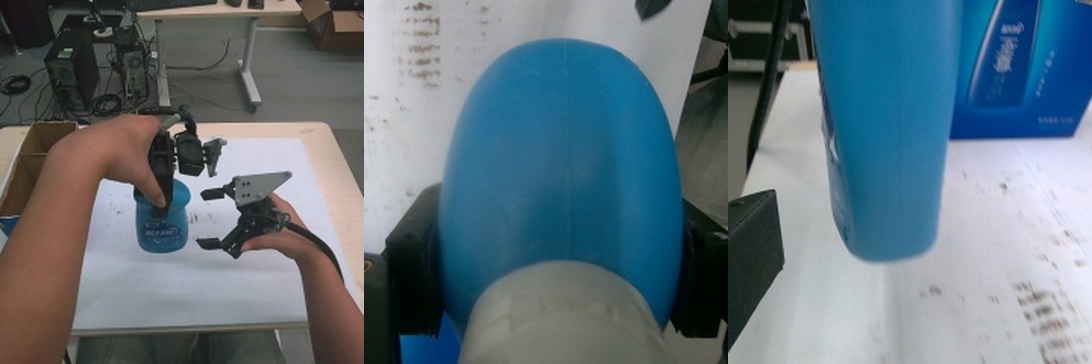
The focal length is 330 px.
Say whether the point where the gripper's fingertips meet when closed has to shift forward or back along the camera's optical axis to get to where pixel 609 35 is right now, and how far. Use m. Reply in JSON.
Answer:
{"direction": "forward", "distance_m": 0.173}

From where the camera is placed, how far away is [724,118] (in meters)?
0.442

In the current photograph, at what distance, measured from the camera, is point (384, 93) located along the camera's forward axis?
0.301m

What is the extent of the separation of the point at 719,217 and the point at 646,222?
45.3cm

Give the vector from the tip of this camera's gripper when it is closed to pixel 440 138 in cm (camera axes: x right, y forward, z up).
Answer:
(-10.3, 20.4, 5.0)

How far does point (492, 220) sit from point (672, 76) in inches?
10.88

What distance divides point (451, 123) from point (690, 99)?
1.144ft

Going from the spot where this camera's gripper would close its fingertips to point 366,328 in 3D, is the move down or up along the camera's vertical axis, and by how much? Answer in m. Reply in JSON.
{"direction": "down", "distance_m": 0.017}

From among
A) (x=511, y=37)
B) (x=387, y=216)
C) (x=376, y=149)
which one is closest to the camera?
(x=511, y=37)

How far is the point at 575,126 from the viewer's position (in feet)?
0.251

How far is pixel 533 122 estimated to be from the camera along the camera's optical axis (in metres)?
0.076

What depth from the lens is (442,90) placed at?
0.300m

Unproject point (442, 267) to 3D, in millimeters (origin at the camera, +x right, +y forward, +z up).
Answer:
(-26, 79, -21)

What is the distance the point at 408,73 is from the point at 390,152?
82 mm

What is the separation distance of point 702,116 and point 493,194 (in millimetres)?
448

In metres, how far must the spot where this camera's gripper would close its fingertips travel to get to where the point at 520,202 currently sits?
0.041

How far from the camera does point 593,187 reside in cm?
7.4

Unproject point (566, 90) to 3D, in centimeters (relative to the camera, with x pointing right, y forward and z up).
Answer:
(0.5, 7.9, 2.2)

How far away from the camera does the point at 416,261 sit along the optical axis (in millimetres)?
73

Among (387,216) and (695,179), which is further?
(695,179)

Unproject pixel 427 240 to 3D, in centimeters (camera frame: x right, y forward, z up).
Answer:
(-2.8, 7.5, -1.4)

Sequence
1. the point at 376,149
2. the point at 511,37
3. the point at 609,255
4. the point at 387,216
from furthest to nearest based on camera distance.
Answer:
1. the point at 387,216
2. the point at 376,149
3. the point at 511,37
4. the point at 609,255

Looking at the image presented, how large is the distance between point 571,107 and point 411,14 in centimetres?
26.7

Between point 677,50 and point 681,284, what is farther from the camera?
point 677,50

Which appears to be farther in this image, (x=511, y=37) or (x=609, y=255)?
(x=511, y=37)

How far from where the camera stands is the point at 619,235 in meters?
0.074

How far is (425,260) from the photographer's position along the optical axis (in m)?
0.074
